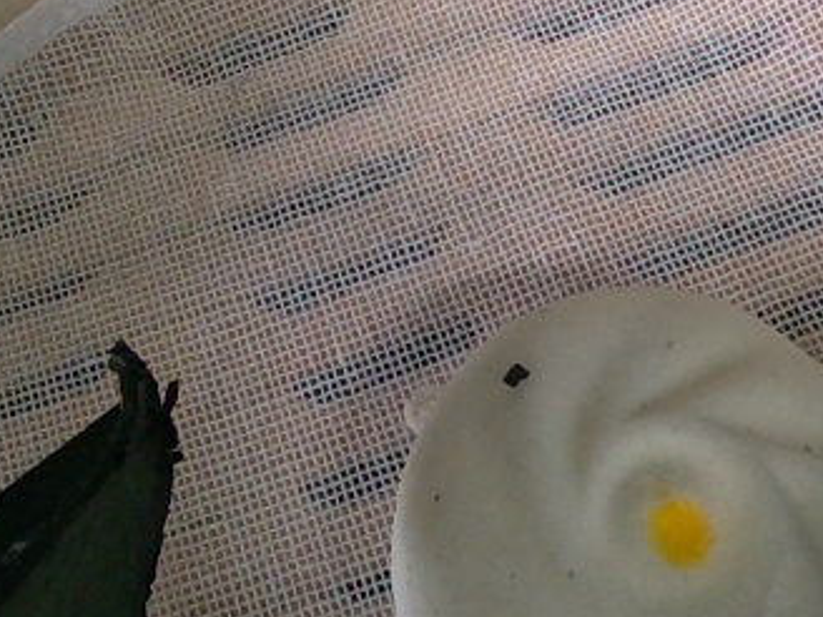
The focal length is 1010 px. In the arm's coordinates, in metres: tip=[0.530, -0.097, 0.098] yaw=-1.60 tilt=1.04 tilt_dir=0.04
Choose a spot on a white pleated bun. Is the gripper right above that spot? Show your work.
White pleated bun: at (653, 578)
Where the gripper would land: (573, 426)
Error right in the image ~ 0.006 m
Error up in the image ~ -0.016 m
Image right, in the arm's axes = (cos(yaw), sin(yaw)) = (cos(-1.60), sin(-1.60)) = (-0.029, -1.000)
Image up, in the arm's axes = (-sin(yaw), cos(yaw)) = (1.000, -0.029)
Move = error right * image right + error up * image up = 0.006 * (-0.029, -1.000) + (-0.016) * (1.000, -0.029) = (-0.016, -0.006) m
Goal = tip + move = (0.530, -0.097) + (-0.016, -0.006) = (0.514, -0.103) m
Length of the move = sqrt((-0.016)**2 + (-0.006)**2) = 0.017 m
Lined up (within 0.02 m)? 0.017 < 0.02, so yes
